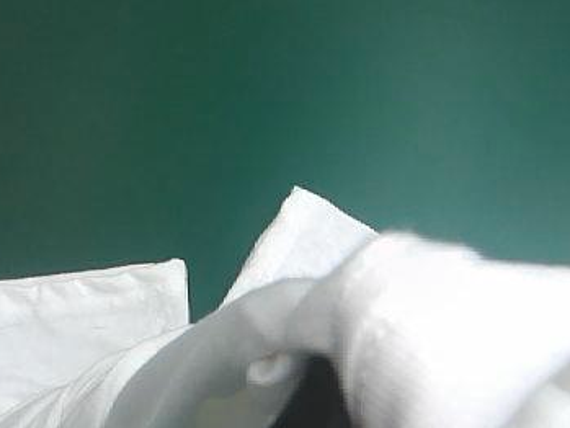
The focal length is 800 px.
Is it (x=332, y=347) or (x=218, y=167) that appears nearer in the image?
(x=332, y=347)

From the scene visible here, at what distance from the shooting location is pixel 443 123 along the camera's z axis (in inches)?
18.64

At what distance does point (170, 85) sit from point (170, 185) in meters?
0.07

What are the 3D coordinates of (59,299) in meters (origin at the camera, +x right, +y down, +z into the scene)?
(-0.116, 0.044, 0.435)

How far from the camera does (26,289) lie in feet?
1.44

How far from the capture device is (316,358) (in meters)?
0.12

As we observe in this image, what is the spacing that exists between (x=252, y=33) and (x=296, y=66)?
3.8 centimetres

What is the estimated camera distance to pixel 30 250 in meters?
0.47

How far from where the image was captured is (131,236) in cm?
47.2

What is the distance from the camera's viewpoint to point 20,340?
42.8 centimetres

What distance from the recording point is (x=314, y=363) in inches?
4.48

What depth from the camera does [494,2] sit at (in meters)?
0.51

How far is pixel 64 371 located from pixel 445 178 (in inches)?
8.94

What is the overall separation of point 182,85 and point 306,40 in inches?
3.26

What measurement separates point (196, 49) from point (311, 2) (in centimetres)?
8.0

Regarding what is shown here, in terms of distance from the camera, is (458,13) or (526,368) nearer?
(526,368)

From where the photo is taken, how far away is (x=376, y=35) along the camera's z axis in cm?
50.5

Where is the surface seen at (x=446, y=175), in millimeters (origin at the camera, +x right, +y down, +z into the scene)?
(93, -22, 459)

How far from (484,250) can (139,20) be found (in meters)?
0.27

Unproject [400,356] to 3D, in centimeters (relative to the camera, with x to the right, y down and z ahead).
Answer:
(1.4, 1.7, 9.6)

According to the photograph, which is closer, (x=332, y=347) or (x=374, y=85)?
(x=332, y=347)
